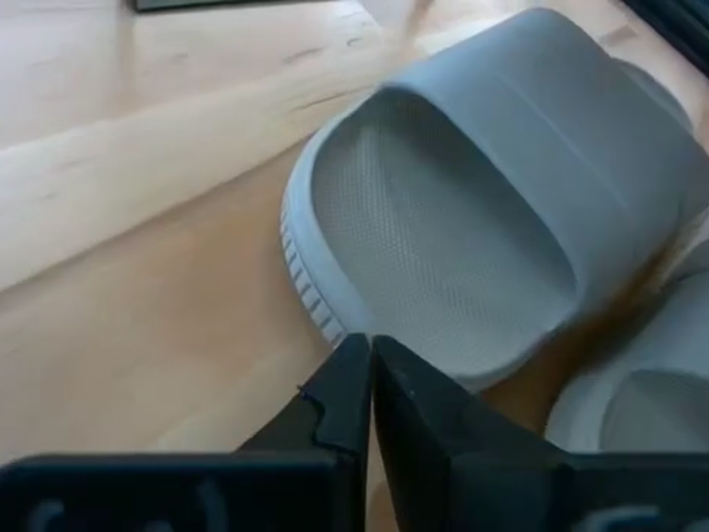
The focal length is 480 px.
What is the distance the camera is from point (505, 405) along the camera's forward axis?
15.3 cm

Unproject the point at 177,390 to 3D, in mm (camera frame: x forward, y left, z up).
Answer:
(111, 42, -30)

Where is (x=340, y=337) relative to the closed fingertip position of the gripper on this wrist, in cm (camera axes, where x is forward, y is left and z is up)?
(2.0, 0.8, 0.1)

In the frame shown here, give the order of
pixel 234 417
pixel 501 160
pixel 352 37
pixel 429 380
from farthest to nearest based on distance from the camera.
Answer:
1. pixel 352 37
2. pixel 501 160
3. pixel 234 417
4. pixel 429 380

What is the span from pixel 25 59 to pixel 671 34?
19.69 inches

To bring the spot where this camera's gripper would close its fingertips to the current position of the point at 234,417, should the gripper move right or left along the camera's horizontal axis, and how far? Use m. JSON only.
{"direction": "left", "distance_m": 0.033}

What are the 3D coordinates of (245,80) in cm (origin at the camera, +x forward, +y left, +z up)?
(17.4, 4.0, 6.8)

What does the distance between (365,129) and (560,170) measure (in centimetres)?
6.3

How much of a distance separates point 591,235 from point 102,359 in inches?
5.44

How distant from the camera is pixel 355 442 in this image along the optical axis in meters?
0.060

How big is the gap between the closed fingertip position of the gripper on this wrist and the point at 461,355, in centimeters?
4.0

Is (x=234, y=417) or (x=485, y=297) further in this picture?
(x=485, y=297)

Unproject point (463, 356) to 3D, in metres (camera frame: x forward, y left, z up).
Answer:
(0.138, -0.031, -0.026)

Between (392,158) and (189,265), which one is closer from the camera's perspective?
(189,265)

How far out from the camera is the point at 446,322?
14.3cm

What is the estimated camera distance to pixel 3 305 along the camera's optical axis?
0.103 m

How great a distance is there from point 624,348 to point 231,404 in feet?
0.405

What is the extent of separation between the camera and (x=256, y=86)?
0.575 feet

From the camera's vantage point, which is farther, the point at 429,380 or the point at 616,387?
the point at 616,387

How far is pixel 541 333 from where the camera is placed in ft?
0.482

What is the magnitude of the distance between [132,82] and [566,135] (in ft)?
0.461

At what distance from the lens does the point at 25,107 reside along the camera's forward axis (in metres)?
0.130

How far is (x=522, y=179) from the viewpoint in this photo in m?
0.145

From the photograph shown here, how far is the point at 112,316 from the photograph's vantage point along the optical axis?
0.113 m

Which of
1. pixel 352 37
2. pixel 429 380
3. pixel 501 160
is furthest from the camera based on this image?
pixel 352 37

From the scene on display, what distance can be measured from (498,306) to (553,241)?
26mm

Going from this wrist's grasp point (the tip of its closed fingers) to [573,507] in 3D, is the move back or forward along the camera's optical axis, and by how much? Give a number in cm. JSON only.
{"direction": "back", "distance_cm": 7.4}
